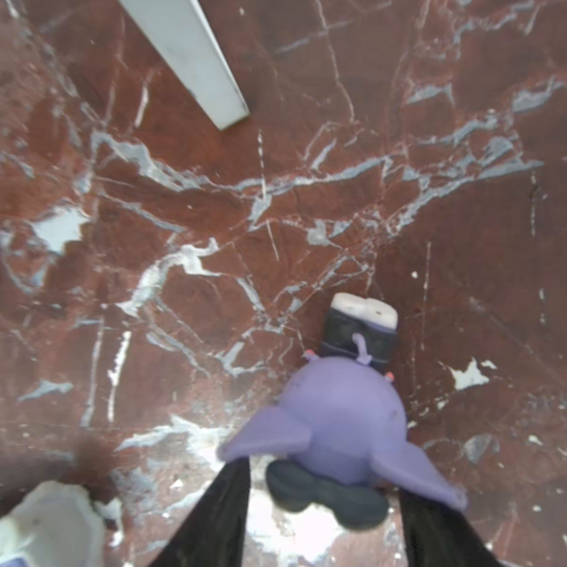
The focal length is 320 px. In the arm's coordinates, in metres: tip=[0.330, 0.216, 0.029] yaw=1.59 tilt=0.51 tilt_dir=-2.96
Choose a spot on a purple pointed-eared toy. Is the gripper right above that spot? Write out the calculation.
Purple pointed-eared toy: at (345, 417)
Going straight down, the gripper lands at: (316, 468)
Error right in the image: about 0.008 m
Error up in the image: about 0.020 m
Image right, in the arm's axes = (cos(yaw), sin(yaw)) = (cos(1.59), sin(1.59)) = (-0.019, 1.000)
Image up, in the arm's axes = (-sin(yaw), cos(yaw)) = (-1.000, -0.019)
Move = error right * image right + error up * image up = 0.008 * (-0.019, 1.000) + 0.020 * (-1.000, -0.019) = (-0.020, 0.008) m
New position = tip + move = (0.330, 0.216) + (-0.020, 0.008) = (0.310, 0.224) m
Length of the move = sqrt((-0.020)^2 + 0.008^2) = 0.022 m
Lined up (within 0.02 m)? 0.022 >= 0.02, so no
